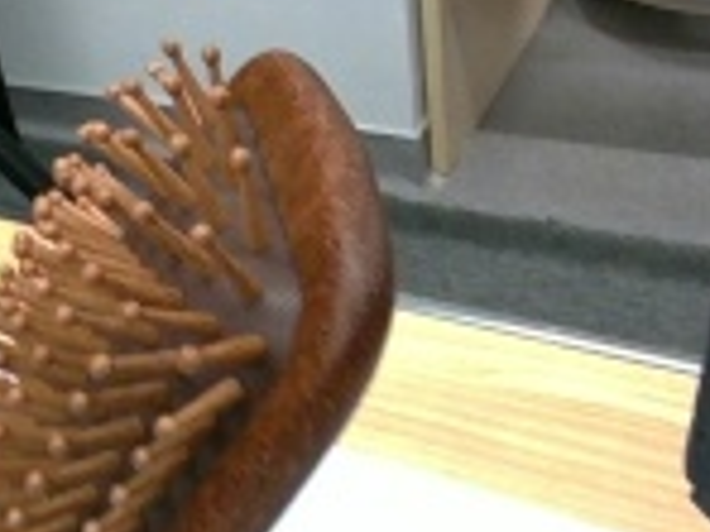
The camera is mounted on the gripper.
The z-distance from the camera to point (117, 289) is 13 cm.
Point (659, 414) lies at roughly 41 cm from the camera.
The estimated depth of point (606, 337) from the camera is 134 cm.
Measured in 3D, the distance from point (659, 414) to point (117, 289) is 31 cm.
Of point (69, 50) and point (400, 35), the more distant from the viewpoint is point (69, 50).
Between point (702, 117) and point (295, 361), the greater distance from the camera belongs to point (702, 117).
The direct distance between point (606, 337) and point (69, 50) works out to 96 cm.
